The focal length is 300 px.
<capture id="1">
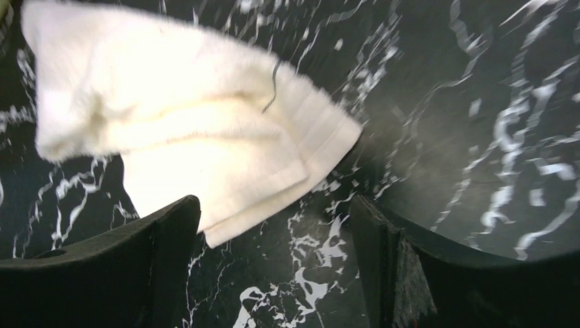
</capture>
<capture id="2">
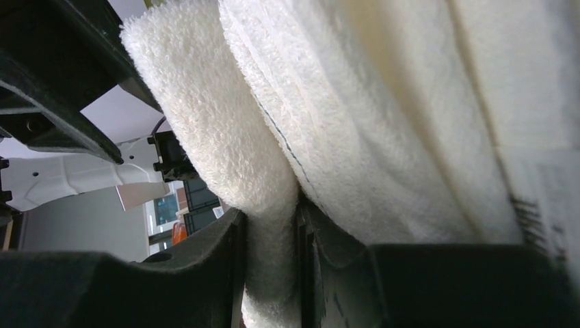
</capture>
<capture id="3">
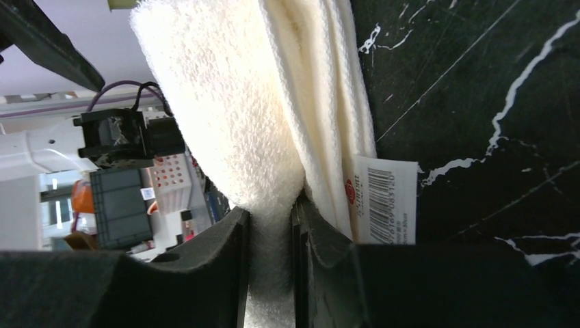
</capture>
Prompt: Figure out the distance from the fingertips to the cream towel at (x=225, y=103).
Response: roughly 5.6 centimeters

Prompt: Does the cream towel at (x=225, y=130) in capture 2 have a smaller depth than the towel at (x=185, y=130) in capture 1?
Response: yes

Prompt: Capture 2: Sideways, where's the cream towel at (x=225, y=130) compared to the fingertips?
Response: left: 1.5 centimeters

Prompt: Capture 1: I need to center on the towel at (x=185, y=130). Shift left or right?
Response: left

